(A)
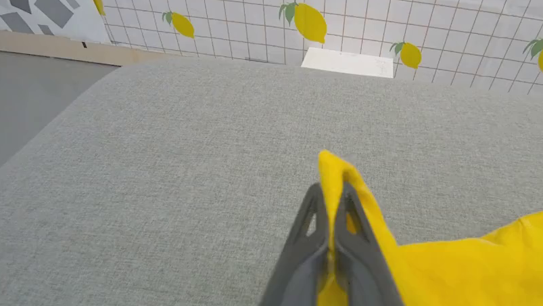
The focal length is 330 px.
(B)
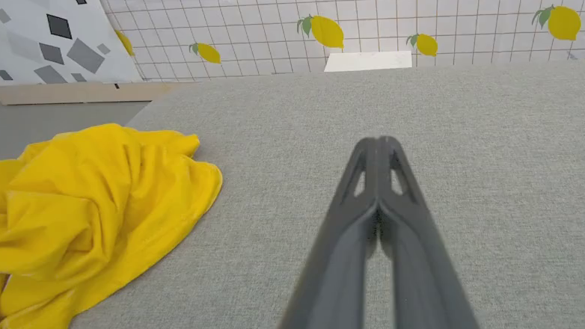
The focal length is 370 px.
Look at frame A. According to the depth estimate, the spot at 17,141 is 852 mm from the camera.
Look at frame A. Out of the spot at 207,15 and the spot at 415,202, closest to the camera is the spot at 415,202.
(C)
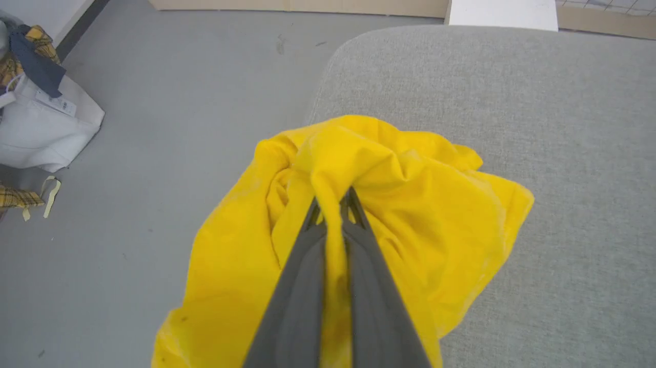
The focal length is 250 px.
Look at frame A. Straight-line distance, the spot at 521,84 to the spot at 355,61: 423 mm.
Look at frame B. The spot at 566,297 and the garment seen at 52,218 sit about 297 mm from each other.
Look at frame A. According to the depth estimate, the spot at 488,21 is 689 mm from the camera.
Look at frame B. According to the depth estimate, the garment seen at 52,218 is 237 mm from the camera.
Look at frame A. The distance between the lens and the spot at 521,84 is 751 mm.
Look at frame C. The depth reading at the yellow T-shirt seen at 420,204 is 111 mm.
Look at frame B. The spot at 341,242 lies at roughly 72 mm from the camera.
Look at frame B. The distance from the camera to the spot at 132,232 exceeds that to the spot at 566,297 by 83 mm.
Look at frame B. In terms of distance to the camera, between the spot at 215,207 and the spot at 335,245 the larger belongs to the spot at 215,207.
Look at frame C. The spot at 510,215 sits 144 mm from the camera.
